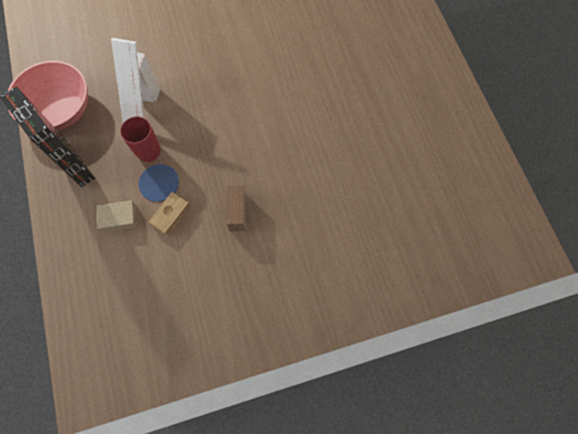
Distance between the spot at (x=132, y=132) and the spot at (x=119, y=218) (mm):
185
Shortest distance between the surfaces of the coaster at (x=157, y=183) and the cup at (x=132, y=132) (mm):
11
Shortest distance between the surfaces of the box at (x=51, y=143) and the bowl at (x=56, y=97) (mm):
11
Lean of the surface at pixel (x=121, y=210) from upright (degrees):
90
